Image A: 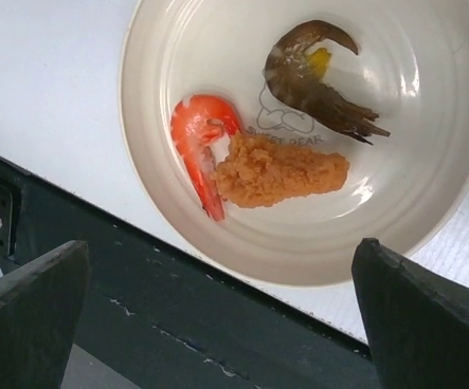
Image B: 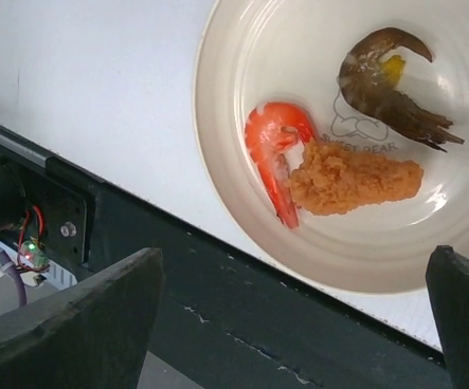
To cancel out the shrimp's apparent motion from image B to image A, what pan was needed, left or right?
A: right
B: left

B

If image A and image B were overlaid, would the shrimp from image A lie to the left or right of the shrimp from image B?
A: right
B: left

B

